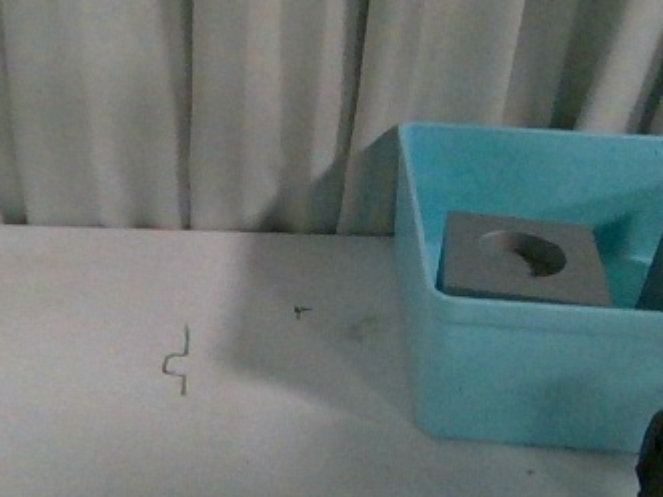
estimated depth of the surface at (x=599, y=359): 43.9 centimetres
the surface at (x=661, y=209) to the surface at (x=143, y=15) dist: 42.0 centimetres
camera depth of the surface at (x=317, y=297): 59.2 centimetres
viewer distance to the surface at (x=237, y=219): 65.7 centimetres
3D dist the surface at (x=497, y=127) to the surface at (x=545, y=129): 4.6 centimetres
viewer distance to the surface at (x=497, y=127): 62.0 centimetres
